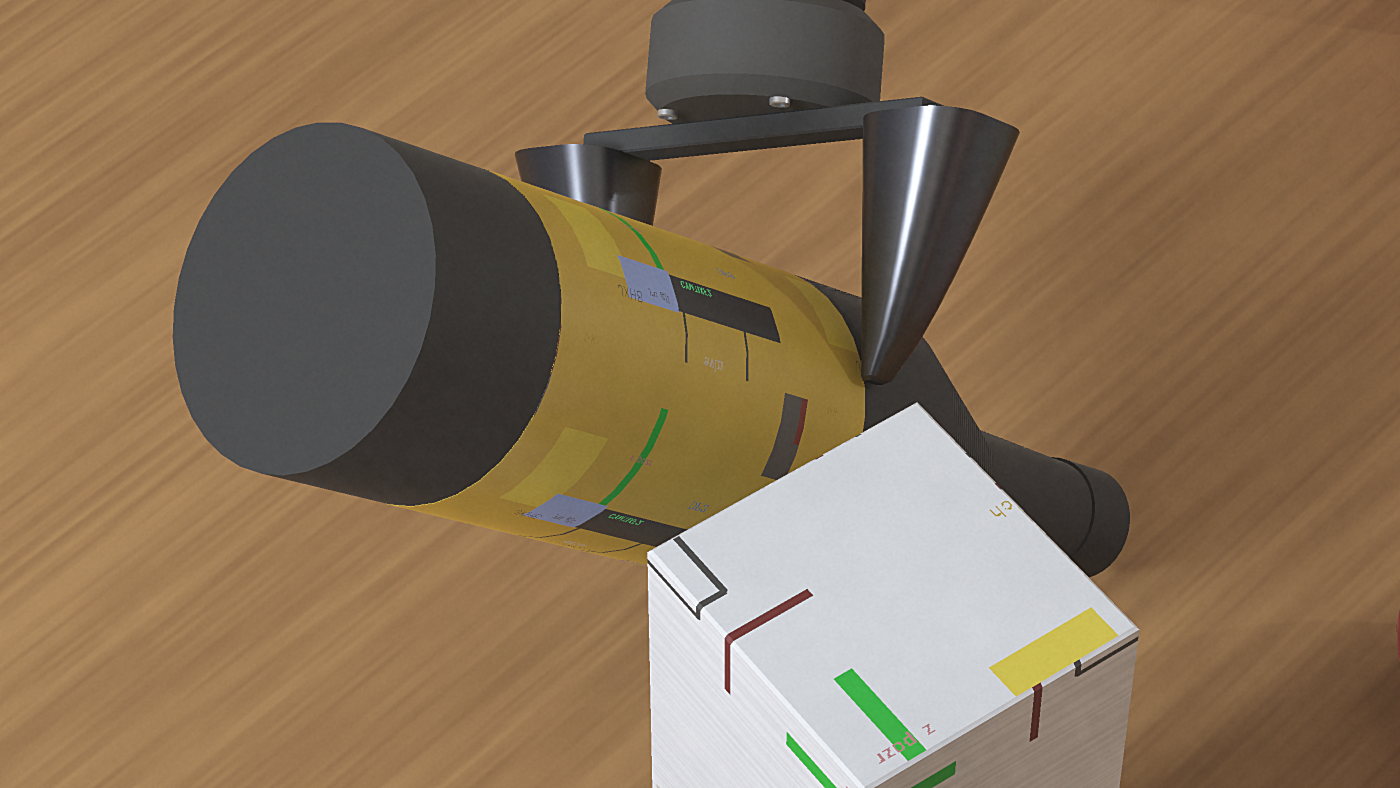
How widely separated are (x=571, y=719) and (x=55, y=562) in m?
0.150

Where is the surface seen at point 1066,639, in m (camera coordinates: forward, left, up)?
(0.861, -0.076, -0.051)

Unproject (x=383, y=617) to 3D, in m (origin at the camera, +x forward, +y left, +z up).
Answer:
(1.112, 0.085, -0.060)

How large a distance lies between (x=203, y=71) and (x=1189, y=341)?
1.009 feet

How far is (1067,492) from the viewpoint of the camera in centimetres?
107.4

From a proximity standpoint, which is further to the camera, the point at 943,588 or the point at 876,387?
the point at 876,387

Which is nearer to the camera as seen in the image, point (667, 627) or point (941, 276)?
point (667, 627)

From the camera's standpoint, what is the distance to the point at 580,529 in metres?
0.926

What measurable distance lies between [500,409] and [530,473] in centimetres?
2.5

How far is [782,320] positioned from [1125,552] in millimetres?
210

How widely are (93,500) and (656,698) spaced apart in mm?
277

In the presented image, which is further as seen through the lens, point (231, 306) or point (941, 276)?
point (941, 276)

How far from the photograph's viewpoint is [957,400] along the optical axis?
1.009 m

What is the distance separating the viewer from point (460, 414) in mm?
867

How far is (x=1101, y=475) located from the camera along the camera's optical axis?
109.5 cm

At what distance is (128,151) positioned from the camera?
122.5 cm

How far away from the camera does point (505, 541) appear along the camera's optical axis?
3.704 feet

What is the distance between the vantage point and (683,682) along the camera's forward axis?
895 mm

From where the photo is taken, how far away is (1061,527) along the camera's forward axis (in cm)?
107.3

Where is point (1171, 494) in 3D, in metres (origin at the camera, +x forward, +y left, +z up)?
(1.139, -0.129, -0.028)

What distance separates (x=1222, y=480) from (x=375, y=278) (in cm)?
35.4
